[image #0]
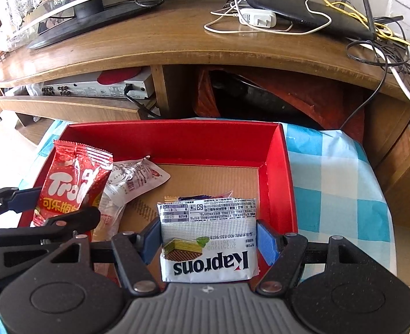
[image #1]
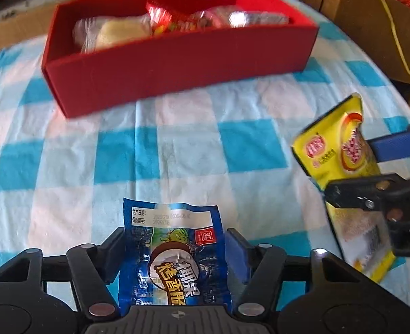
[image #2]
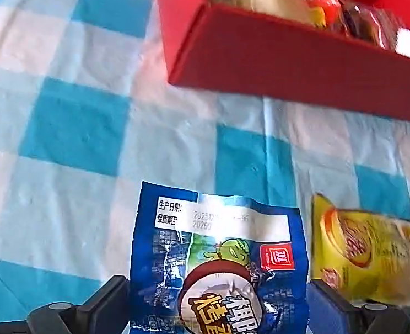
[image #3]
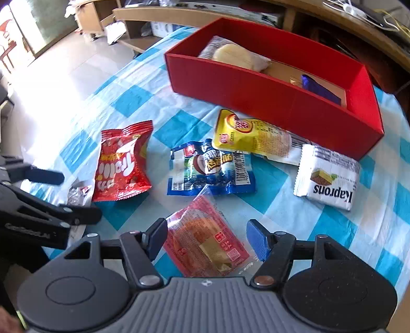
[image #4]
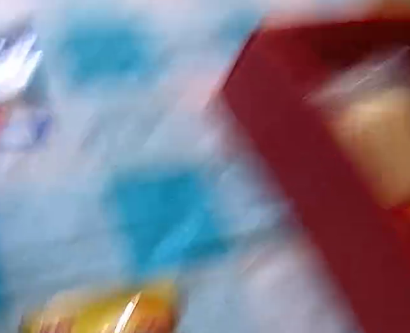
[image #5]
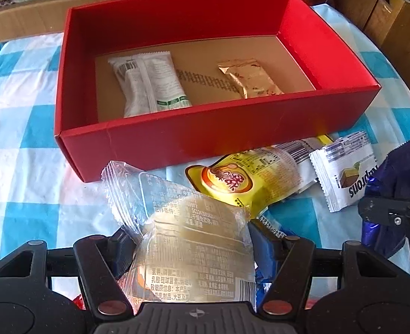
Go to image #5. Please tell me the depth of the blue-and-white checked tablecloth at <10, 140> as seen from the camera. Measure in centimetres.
The blue-and-white checked tablecloth at <10, 140> sits about 23.0cm away.
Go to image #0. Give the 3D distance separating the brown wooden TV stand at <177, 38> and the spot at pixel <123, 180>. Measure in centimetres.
Roughly 19.3cm in a straight line.
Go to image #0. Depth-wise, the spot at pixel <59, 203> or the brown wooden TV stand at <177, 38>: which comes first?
I'd say the spot at pixel <59, 203>.
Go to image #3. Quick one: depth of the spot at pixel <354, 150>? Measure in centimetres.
It's 18.7cm away.
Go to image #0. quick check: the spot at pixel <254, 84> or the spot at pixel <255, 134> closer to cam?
Pretty sure it's the spot at pixel <255, 134>.
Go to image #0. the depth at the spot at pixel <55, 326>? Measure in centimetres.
It's roughly 3.2cm from the lens.
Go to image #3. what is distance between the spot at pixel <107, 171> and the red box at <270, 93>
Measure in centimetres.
About 20.1cm.
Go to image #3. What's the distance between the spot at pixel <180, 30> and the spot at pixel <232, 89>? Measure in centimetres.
About 39.2cm, straight-line.
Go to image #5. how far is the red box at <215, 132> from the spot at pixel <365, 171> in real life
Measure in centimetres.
Just about 14.8cm.
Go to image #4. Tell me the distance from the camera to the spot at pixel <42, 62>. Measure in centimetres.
It's roughly 26.0cm from the lens.
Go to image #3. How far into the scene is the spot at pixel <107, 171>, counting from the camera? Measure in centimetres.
Around 20.0cm.
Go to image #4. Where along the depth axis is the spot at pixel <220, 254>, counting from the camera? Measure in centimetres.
It's roughly 23.2cm from the lens.
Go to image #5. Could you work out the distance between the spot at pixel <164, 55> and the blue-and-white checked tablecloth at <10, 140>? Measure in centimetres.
Roughly 18.6cm in a straight line.
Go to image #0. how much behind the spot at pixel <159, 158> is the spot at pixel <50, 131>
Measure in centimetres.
Roughly 11.4cm.
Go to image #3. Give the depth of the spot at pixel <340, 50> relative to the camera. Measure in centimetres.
Depth: 31.5cm.
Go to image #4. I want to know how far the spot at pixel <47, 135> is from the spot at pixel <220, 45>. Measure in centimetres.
That's roughly 13.6cm.
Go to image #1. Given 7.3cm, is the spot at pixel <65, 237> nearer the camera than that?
no
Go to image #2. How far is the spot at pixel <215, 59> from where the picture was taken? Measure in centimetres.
It's about 24.5cm away.
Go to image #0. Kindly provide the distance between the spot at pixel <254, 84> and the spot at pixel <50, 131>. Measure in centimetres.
I get 44.1cm.
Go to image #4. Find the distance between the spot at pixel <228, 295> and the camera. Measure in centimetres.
I'd say 22.2cm.
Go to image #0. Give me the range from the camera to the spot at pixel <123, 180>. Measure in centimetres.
22.7cm from the camera.
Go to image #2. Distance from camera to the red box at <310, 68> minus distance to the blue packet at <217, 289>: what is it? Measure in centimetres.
by 12.5cm
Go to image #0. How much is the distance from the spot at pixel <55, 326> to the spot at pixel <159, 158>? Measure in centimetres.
That's roughly 25.6cm.
